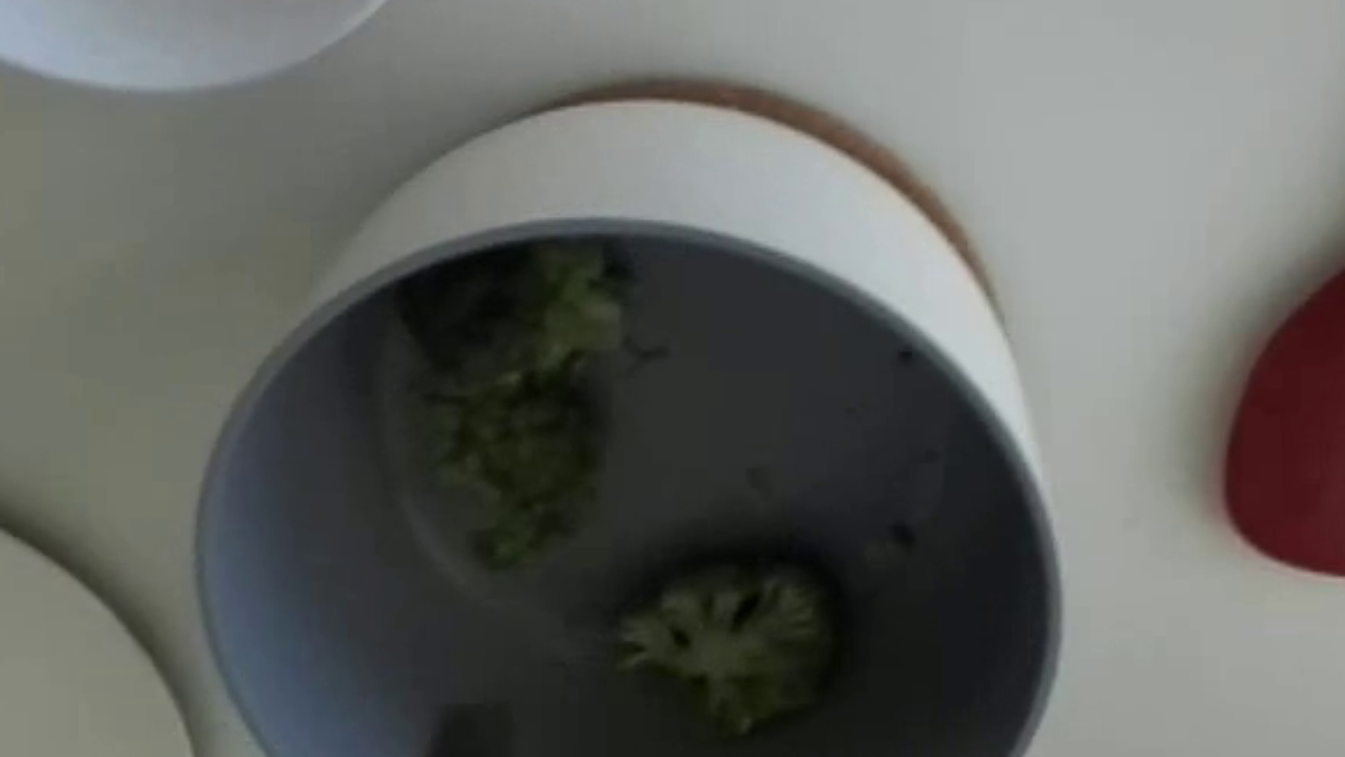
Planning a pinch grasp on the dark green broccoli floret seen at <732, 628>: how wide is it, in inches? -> 2.5 in.
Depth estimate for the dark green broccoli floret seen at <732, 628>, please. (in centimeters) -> 48.8 cm.
